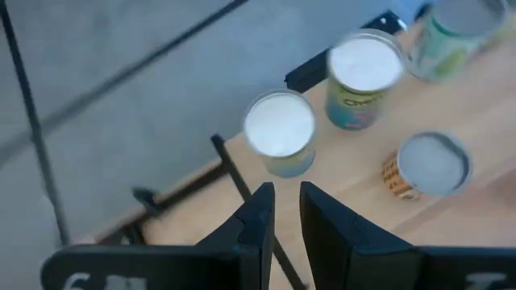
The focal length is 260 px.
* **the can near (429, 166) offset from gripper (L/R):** Right by 6.0 inches.
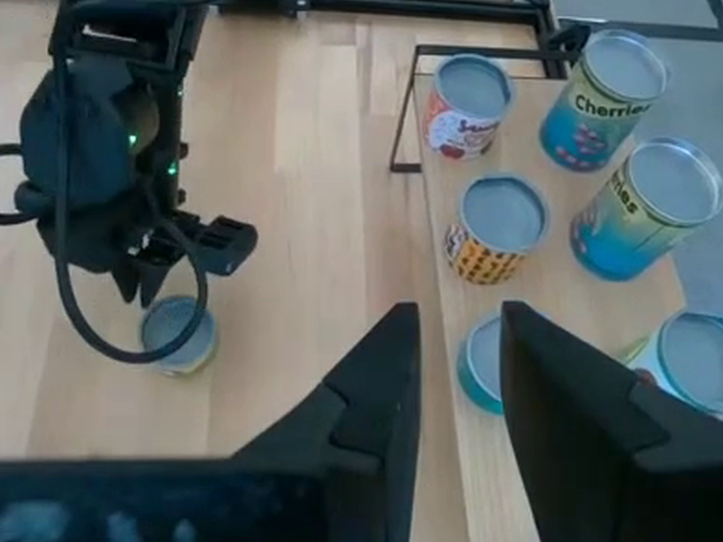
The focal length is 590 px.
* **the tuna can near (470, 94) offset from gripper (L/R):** Right by 1.8 inches.
